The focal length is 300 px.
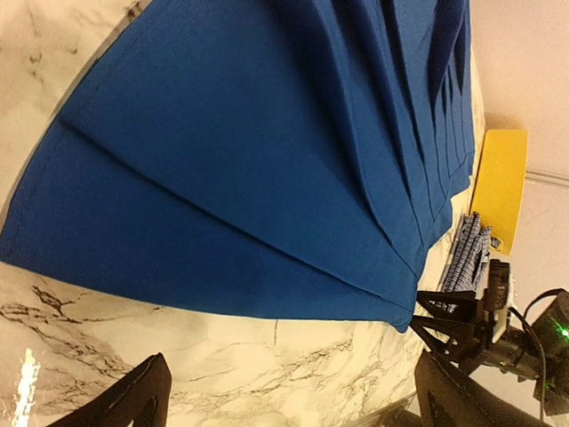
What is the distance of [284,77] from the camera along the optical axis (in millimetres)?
131

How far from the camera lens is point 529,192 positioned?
0.737 m

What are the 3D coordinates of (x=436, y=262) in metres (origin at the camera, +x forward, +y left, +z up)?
(0.454, -0.243, -0.072)

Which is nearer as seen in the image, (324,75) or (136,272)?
(136,272)

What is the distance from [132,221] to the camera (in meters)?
0.102

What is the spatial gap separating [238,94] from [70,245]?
0.090 metres

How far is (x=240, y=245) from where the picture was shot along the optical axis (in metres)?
0.140

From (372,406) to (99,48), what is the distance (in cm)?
51.1

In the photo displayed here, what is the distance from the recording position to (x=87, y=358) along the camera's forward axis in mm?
99

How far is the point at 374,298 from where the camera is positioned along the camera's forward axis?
0.235m

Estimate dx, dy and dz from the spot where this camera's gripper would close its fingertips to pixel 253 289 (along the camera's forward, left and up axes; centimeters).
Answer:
(5.8, 2.0, 1.7)

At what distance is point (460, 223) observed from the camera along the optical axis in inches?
20.89

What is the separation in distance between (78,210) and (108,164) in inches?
0.77

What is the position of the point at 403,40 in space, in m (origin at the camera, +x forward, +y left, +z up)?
(0.198, -0.090, 0.142)

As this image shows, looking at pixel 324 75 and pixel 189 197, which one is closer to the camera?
pixel 189 197

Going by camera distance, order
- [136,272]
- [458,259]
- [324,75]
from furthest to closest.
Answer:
[458,259] > [324,75] > [136,272]

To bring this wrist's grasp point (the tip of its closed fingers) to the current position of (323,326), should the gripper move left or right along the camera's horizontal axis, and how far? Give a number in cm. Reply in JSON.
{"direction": "right", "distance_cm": 2.5}

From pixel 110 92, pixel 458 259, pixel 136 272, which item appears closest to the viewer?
pixel 110 92

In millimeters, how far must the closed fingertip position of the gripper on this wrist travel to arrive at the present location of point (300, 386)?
154

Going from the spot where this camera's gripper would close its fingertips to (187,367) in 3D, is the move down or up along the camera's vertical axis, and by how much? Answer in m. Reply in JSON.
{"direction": "down", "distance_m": 0.025}

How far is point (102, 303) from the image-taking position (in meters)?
0.103

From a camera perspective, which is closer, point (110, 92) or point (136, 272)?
point (110, 92)

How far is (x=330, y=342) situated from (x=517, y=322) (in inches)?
9.91

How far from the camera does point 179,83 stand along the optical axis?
0.329 feet

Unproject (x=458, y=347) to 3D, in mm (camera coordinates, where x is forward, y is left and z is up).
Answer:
(284, -192, -146)

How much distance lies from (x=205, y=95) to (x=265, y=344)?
0.486 ft

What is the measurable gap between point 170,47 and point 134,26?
16 mm
